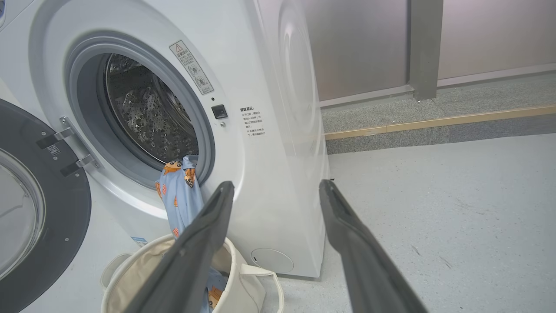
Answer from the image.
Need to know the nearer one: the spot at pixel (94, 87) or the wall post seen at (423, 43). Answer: spot at pixel (94, 87)
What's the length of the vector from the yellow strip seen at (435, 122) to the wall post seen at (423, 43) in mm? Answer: 359
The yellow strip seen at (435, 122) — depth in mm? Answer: 874
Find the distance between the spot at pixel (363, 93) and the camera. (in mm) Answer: 1167
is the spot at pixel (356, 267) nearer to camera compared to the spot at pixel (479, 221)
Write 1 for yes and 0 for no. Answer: 1
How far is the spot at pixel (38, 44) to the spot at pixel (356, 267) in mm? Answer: 606
